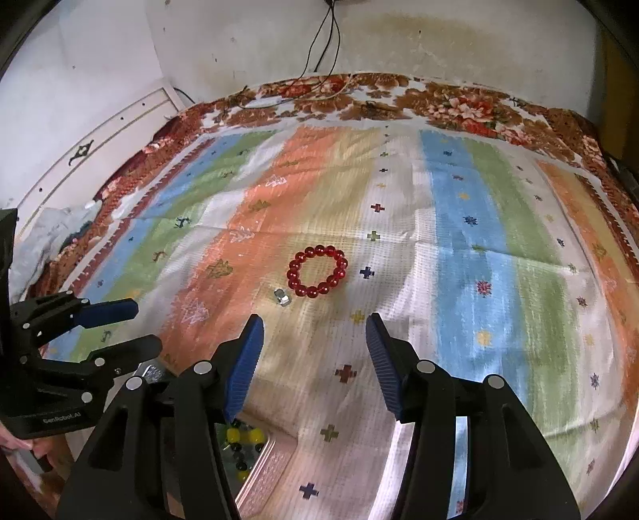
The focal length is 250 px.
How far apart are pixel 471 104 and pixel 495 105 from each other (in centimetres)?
10.7

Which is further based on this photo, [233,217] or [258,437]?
[233,217]

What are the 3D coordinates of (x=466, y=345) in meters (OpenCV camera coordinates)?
(0.148, 0.084, 0.203)

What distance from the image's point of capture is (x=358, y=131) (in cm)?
53.4

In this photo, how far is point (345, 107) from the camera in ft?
2.172

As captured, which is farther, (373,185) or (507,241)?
(373,185)

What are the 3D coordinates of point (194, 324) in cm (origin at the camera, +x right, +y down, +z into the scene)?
(-14.9, 7.5, 26.2)

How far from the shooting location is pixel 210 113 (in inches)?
33.02

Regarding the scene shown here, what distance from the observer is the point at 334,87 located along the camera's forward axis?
74.4cm

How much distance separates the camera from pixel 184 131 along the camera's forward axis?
2.572ft

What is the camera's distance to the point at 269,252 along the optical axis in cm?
32.3

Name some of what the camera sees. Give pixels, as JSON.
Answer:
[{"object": "small silver ring", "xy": [282, 296]}, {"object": "red bead bracelet", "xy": [318, 272]}]

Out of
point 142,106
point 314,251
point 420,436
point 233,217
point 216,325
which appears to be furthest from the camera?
point 142,106

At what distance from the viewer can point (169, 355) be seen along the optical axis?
0.776 ft

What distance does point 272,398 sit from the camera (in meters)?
0.201

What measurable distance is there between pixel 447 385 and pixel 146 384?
10.1cm

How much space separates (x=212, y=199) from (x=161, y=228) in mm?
116

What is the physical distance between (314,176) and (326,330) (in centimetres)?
29.2
